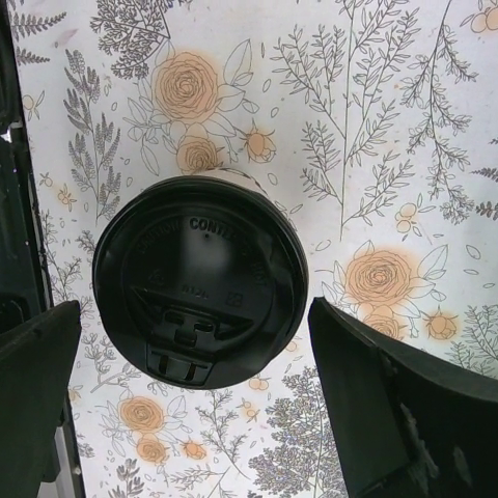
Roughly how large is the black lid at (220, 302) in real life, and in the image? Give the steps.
Real size: about 8.2 cm
Edges: (124, 207), (274, 356)
Size in the image = sqrt((274 - 124)^2 + (356 - 207)^2) = 211 px
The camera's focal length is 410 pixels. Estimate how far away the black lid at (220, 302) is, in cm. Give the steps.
Distance = focal length * real size / size in the image = 410 * 8.2 / 211 = 15.9 cm
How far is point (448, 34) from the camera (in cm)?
21.1
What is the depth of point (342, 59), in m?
0.22
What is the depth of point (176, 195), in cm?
14.8
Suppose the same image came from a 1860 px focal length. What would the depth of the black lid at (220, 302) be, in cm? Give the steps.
Distance = focal length * real size / size in the image = 1860 * 8.2 / 211 = 72.3 cm
